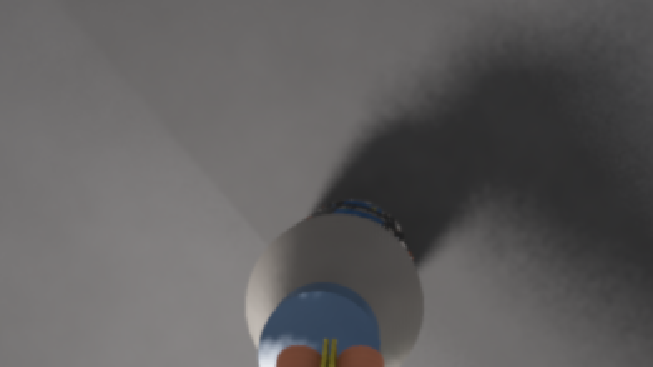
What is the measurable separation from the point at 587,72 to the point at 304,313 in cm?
22.9

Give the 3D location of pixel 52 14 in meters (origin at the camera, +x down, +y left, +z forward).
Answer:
(-0.087, 0.140, 0.342)

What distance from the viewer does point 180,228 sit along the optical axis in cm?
33.8

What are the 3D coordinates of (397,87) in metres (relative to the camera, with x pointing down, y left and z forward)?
(-0.049, -0.037, 0.327)

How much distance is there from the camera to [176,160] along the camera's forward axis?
33.8cm

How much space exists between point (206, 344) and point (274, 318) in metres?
0.194

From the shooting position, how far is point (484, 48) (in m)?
0.323

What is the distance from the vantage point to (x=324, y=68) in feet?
1.084

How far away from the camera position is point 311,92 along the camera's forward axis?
0.331m

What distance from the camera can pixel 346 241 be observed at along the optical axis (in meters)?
0.197

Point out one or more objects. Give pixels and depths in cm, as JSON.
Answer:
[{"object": "bottle", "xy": [329, 304], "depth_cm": 15.7}]

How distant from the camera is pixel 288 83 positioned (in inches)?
13.07

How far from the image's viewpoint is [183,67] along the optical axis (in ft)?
1.104
